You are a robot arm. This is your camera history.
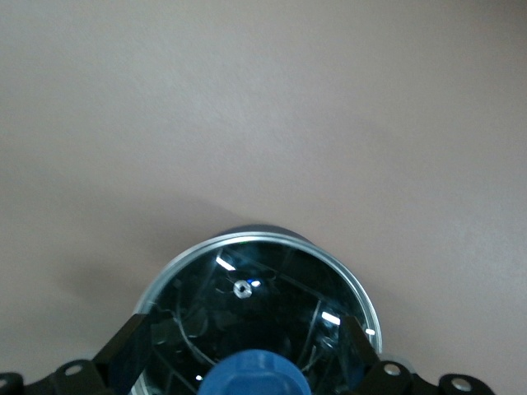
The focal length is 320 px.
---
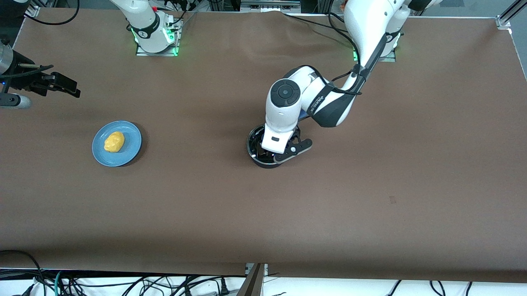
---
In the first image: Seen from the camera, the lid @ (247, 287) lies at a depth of 20.6 cm.
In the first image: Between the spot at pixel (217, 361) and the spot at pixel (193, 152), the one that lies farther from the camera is the spot at pixel (193, 152).
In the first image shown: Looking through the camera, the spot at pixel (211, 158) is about 28.4 cm away.
